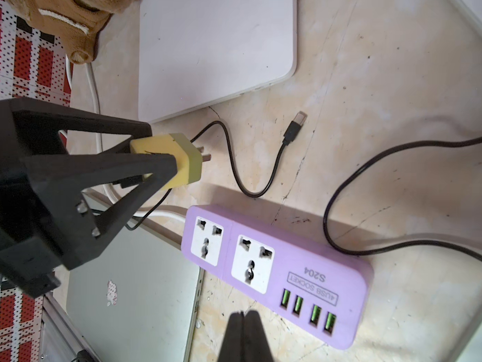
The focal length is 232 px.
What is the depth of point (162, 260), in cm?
26.9
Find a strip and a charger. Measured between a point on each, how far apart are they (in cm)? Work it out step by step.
Strip: at (275, 269), depth ≈ 16.9 cm
Charger: at (187, 158), depth ≈ 18.0 cm
Gap across the image ≈ 10.2 cm
Depth gap = 18.0 − 16.9 = 1.1 cm
Total distance = √(gap across the image² + depth gap²) = √(10.2² + 1.1²) = 10.3 cm
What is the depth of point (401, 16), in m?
0.153
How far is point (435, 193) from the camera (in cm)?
14.2
